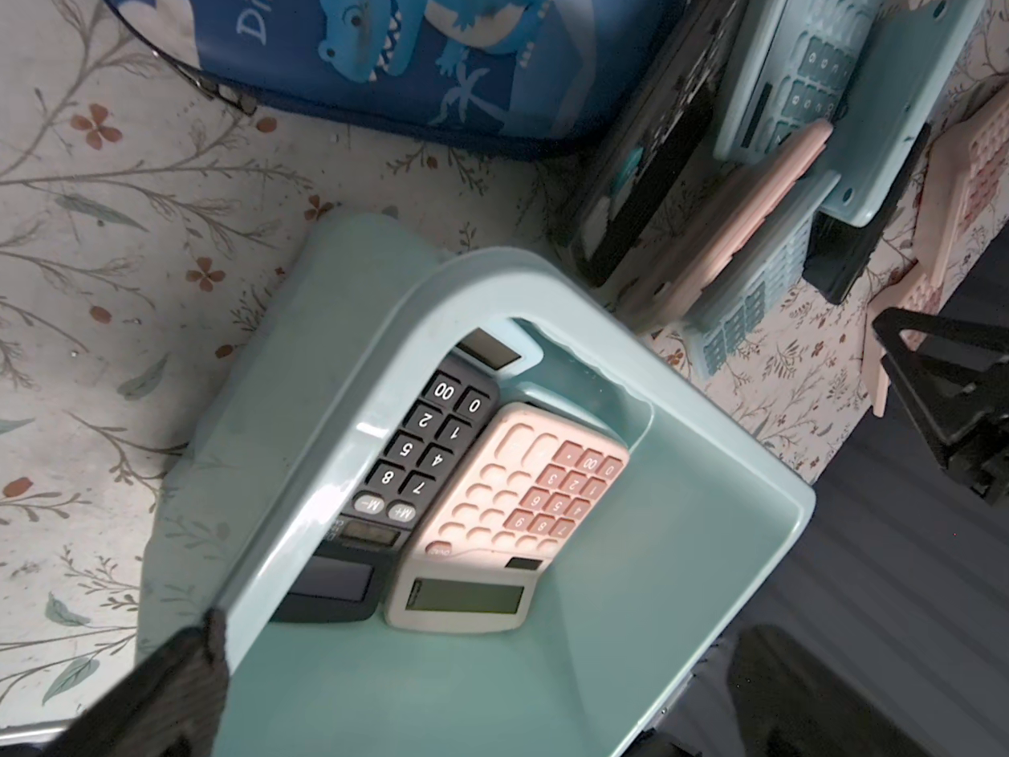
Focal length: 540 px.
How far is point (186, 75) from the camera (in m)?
0.191
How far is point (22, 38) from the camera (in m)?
0.174
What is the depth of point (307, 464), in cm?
12.5
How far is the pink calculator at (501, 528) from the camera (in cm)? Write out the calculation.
Real size ≈ 14.7 cm
Edge pixels: (433, 631), (572, 421)
Size in the image = sqrt((572 - 433)^2 + (631 - 421)^2) = 252 px
Depth = focal length * real size / size in the image = 540 * 14.7 / 252 = 31.5 cm
